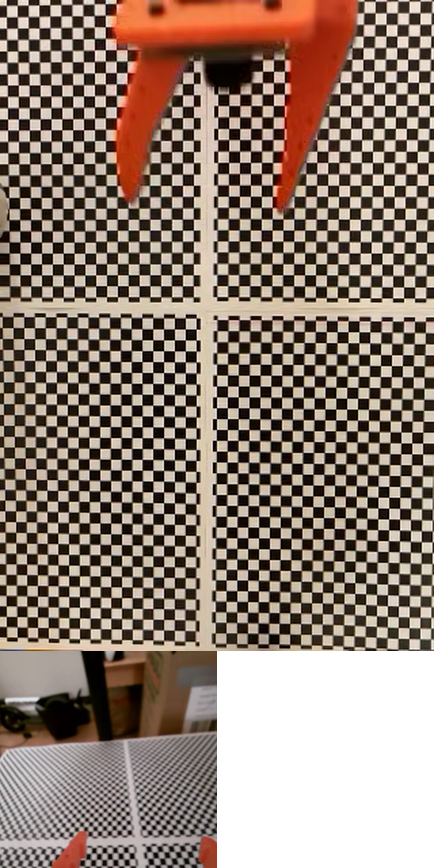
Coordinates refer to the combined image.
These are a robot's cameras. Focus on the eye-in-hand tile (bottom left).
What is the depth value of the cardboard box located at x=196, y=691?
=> Around 0.403 meters.
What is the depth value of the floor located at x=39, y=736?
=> Around 1.130 meters.
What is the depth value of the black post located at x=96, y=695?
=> Around 0.280 meters.
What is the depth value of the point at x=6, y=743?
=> Around 1.095 meters.
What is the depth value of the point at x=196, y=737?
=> Around 0.325 meters.
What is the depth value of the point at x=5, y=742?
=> Around 1.113 meters.
